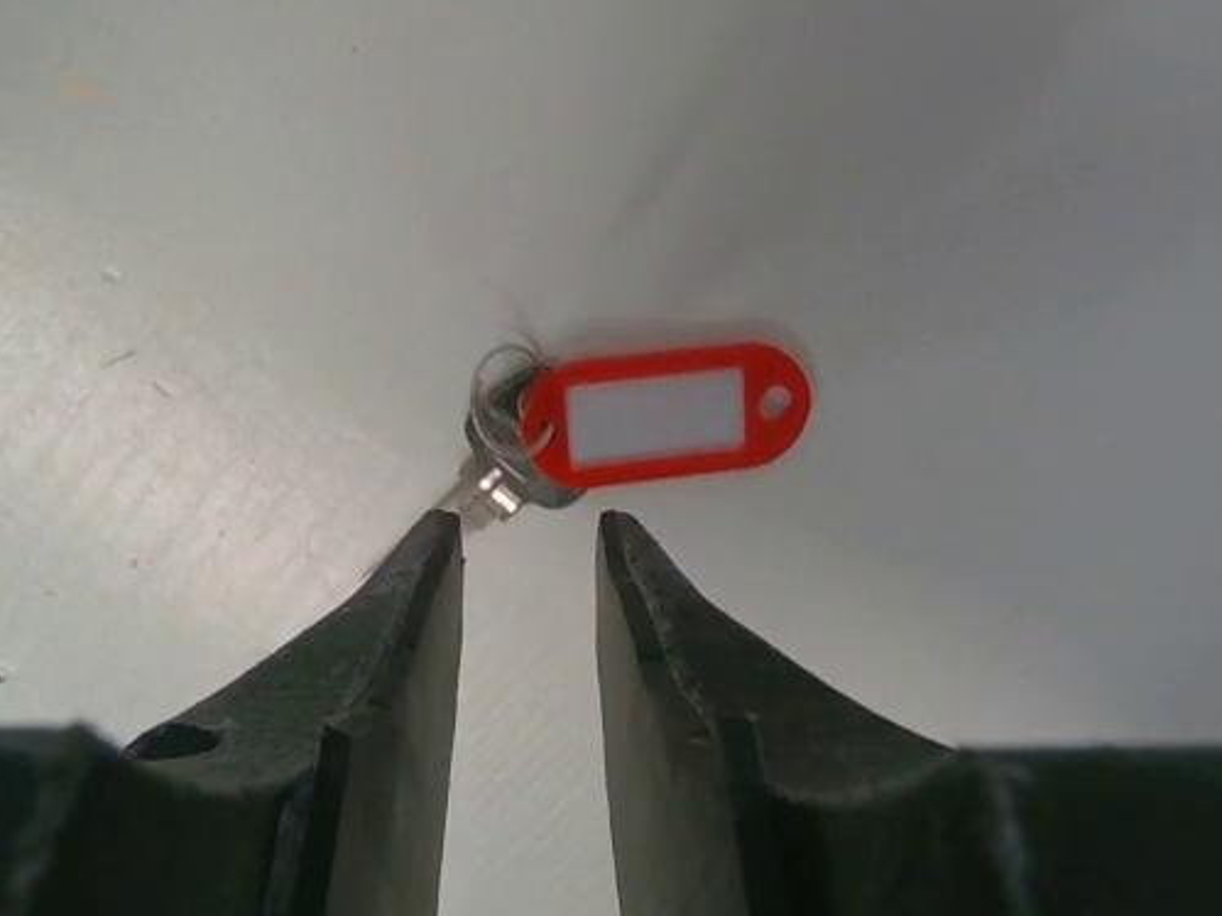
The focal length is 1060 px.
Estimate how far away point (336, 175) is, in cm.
16.2
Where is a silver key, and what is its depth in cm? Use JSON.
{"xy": [503, 483], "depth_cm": 17.9}
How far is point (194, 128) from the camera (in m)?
0.16
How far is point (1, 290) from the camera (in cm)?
16.4
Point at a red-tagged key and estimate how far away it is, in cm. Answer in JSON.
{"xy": [691, 410], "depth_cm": 17.7}
